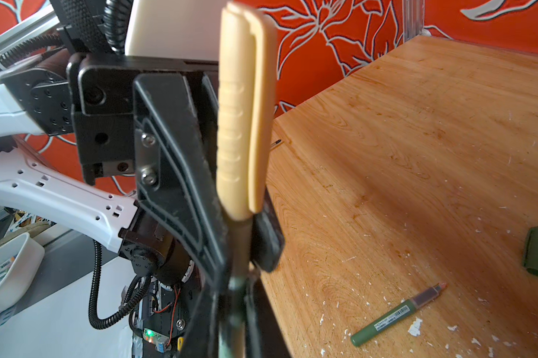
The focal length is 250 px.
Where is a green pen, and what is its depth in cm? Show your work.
Location: (408, 306)
Opposite edges: (352, 342), (446, 284)
Size in the image = √((446 − 352)² + (342 − 284)²) = 110 px
Physical size ≈ 12.7 cm
Depth = focal length × physical size / size in the image = 250 × 12.7 / 110 = 28.9 cm
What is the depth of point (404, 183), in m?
0.399
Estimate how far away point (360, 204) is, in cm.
40.6
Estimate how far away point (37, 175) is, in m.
0.331
